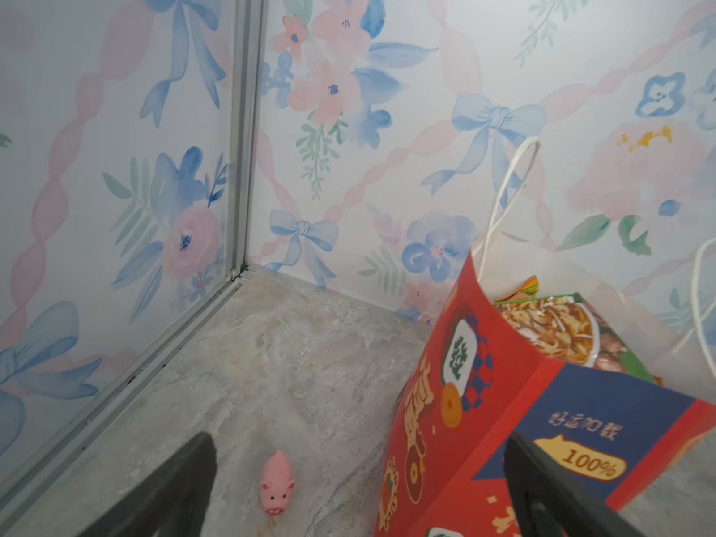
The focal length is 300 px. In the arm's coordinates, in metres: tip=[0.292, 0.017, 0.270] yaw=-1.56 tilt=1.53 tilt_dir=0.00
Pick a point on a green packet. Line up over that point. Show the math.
Green packet: at (562, 325)
Spot straight below the gripper: below the image
Error right in the image ≈ 0.198 m
Error up in the image ≈ 0.157 m
Image right, in the arm's axes = (cos(yaw), sin(yaw)) = (cos(-1.56), sin(-1.56)) = (0.011, -1.000)
Image up, in the arm's axes = (-sin(yaw), cos(yaw)) = (1.000, 0.011)
Move = error right × image right + error up × image up = 0.198 × (0.011, -1.000) + 0.157 × (1.000, 0.011) = (0.159, -0.196) m
Target = tip + move = (0.292, 0.017) + (0.159, -0.196) = (0.451, -0.179) m
Length of the move = √(0.159² + (-0.196)²) = 0.252 m
Lined up before moving (within 0.02 m)? 0.252 ≥ 0.02, so no
